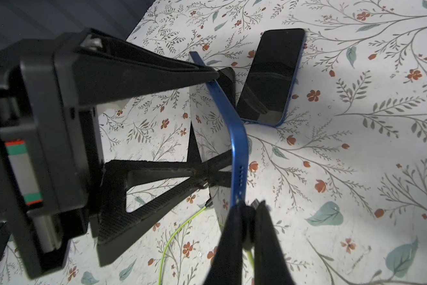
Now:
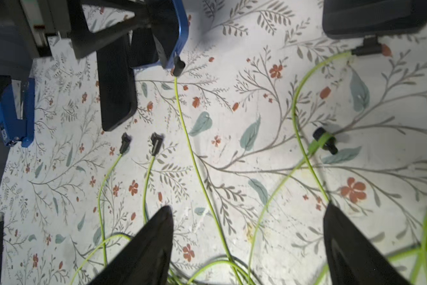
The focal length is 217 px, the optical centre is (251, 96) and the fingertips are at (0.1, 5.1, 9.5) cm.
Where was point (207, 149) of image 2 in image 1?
[333, 250]
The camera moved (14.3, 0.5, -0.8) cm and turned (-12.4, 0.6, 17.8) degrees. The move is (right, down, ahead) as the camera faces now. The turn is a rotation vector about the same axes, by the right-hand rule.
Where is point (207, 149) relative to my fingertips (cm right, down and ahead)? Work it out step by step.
Same point in image 1: (333, 250)
Lens distortion: small
Corrected for the turn = (333, 250) rotated by (12.4, -0.6, -17.8) degrees = (354, 161)
Disparity in x = 354 - 207 = 147 px
Pixels from centre = 354 - 251 = 103 px
Depth = (focal length * move right - pixels from centre * move ahead) / disparity = (217 * 14.3 - 103 * (-0.8)) / 147 = (3103.1 - (-82.4)) / 147 = 3185.5 / 147 = 21.7 cm
Right of the camera ~ -4.4 cm
Down from the camera ~ 5.0 cm
From the fingertips = (right, down, depth) - fingertips = (-4.4, 5.0, 21.7) - (0.1, 5.1, 9.5) = (-4.5, -0.1, 12.2) cm
Between the fingers? no
